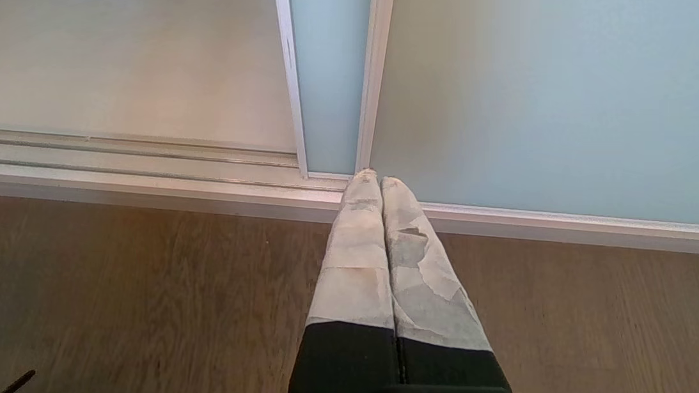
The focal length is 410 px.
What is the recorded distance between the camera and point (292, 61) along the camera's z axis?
47.5cm

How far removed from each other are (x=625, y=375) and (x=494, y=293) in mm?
236

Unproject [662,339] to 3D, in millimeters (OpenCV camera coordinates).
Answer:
(526, 240, 691)

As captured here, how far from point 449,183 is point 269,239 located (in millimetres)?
328

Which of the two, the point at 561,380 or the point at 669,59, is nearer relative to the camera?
the point at 669,59

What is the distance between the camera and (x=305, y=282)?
706 mm

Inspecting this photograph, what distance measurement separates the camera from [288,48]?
457 millimetres

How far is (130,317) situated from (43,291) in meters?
0.16

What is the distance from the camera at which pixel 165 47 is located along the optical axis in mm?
838

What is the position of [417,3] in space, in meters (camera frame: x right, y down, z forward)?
(0.059, -0.169, 0.367)

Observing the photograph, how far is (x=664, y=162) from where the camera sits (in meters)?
0.55

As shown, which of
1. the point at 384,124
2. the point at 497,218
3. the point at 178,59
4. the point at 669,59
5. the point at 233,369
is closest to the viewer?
the point at 669,59

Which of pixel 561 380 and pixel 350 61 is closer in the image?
pixel 350 61

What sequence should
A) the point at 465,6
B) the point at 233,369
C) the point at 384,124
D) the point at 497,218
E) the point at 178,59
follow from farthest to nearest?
1. the point at 178,59
2. the point at 497,218
3. the point at 233,369
4. the point at 384,124
5. the point at 465,6

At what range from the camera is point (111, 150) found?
728 millimetres

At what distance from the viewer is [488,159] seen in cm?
57.0

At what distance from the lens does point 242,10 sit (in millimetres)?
896

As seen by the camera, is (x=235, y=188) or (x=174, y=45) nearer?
(x=235, y=188)

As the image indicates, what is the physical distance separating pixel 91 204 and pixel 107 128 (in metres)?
0.14

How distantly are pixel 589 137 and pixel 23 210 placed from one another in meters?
0.93

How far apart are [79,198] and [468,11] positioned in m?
0.73

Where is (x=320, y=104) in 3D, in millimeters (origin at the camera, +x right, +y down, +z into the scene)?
(-39, -122, 550)

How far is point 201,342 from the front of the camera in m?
0.65
